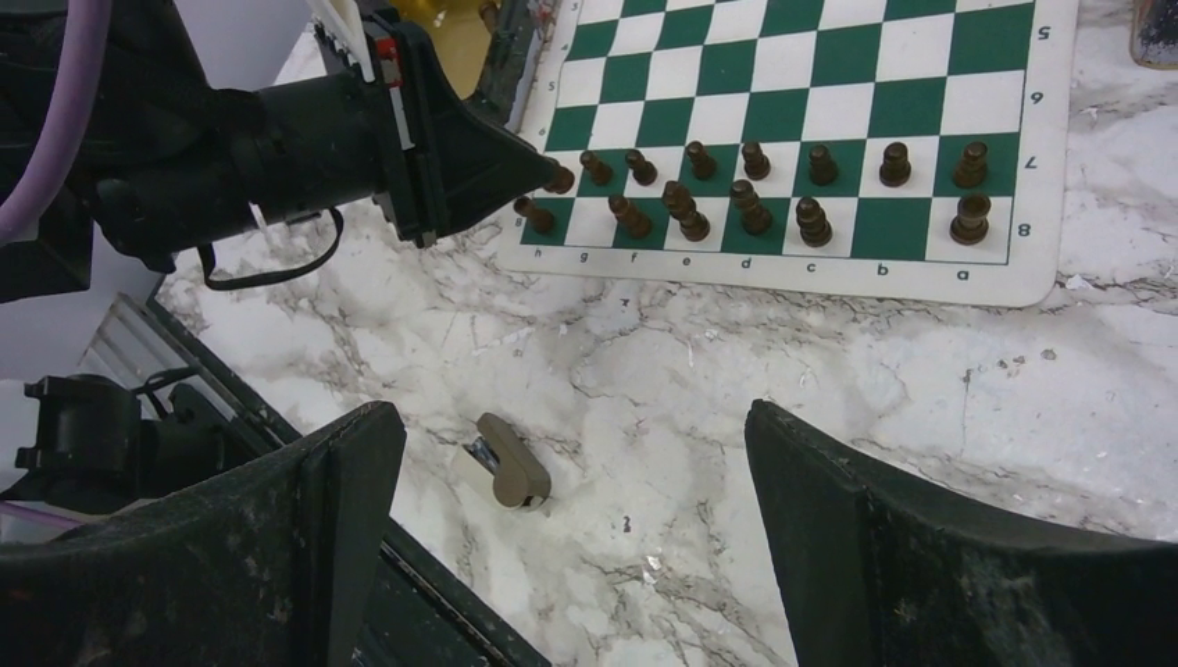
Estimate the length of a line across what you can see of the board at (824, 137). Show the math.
Physical span ≈ 34.5 cm
Endpoints: (524, 116), (1064, 155)
Span in pixels = √((1064 − 524)² + (155 − 116)²) = 541 px
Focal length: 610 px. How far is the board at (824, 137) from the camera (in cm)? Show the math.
Distance from the camera = focal length × physical span ÷ span in pixels = 610 × 34.5 ÷ 541 = 38.9 cm
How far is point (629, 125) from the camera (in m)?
0.42
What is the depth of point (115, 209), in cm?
22.8
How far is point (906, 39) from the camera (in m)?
0.35
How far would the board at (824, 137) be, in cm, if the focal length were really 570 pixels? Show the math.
Distance from the camera = focal length × physical span ÷ span in pixels = 570 × 34.5 ÷ 541 = 36.3 cm
